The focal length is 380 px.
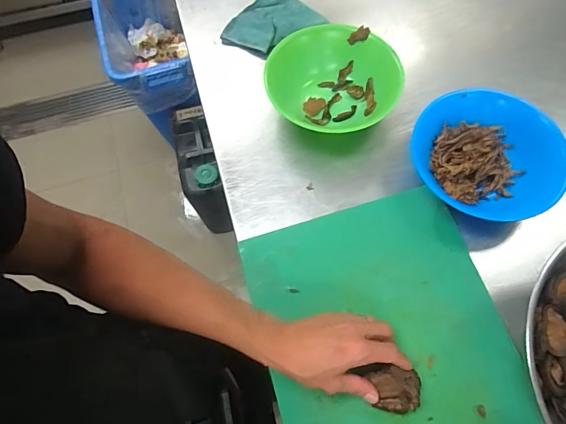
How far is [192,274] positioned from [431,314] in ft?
1.032

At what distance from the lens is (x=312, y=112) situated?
25.02 inches

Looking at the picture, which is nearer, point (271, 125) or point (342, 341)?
point (342, 341)

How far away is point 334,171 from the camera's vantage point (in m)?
0.606

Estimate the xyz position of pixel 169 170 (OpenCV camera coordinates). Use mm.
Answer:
(-470, -174, 1606)

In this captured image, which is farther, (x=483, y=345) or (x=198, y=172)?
(x=198, y=172)

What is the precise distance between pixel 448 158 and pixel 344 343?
322 mm

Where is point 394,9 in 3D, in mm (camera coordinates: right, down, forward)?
(226, -409, 743)

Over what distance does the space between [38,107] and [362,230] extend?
169.5cm

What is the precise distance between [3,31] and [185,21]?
1.492 m

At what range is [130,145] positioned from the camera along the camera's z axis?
64.47 inches

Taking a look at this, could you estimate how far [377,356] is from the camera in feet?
1.347

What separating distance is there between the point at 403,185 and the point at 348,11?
428 millimetres

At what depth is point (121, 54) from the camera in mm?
1226

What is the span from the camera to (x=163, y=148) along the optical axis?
1.623m

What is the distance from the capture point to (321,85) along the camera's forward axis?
2.143 feet

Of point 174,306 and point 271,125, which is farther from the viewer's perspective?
point 271,125

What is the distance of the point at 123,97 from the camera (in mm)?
1639

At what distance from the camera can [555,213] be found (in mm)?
541

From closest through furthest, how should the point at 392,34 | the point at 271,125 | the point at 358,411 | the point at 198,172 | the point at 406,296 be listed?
the point at 358,411, the point at 406,296, the point at 271,125, the point at 392,34, the point at 198,172

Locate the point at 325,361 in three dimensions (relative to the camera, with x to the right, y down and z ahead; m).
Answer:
(0.047, 0.161, 0.402)

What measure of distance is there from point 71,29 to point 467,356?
200.6cm

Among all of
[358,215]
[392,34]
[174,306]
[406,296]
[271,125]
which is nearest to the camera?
[174,306]
